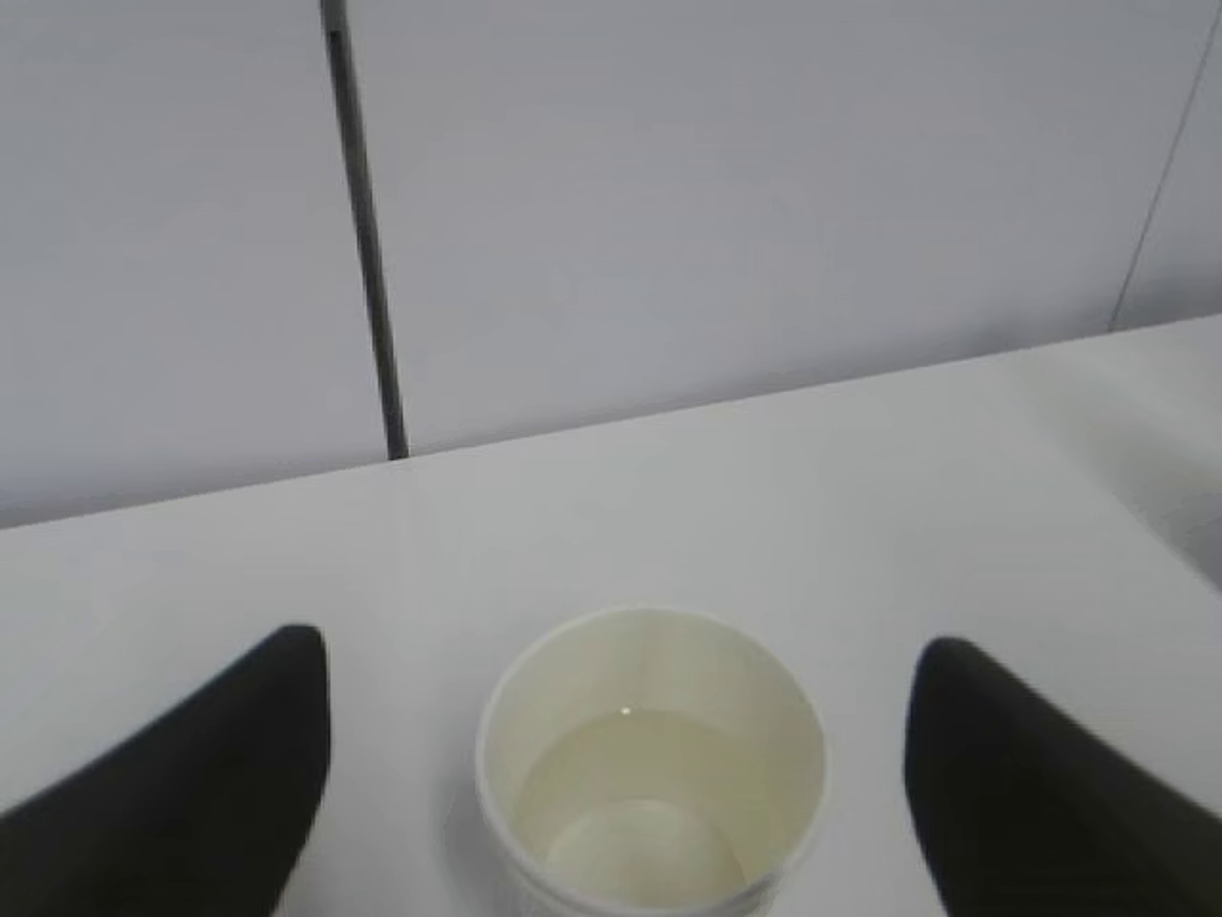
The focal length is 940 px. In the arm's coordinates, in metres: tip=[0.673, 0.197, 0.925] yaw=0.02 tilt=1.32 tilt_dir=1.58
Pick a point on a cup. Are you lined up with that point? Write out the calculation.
Cup: pixel (652, 749)
Where the gripper would land if lowered vertically: below the picture
Error right in the picture ≈ 0.014 m
Error up in the picture ≈ 0.072 m
Picture right, in the arm's axes = (cos(yaw), sin(yaw)) = (cos(0.02), sin(0.02)) = (1.000, 0.020)
Picture up, in the arm's axes = (-sin(yaw), cos(yaw)) = (-0.020, 1.000)
Move = error right · picture right + error up · picture up = 0.014 · (1.000, 0.020) + 0.072 · (-0.020, 1.000) = (0.013, 0.072) m
Goal = tip + move = (0.673, 0.197) + (0.013, 0.072) = (0.686, 0.269) m
Distance to move = √(0.013² + 0.072²) = 0.073 m
Lined up (within 0.02 m)? 0.073 ≥ 0.02, so no
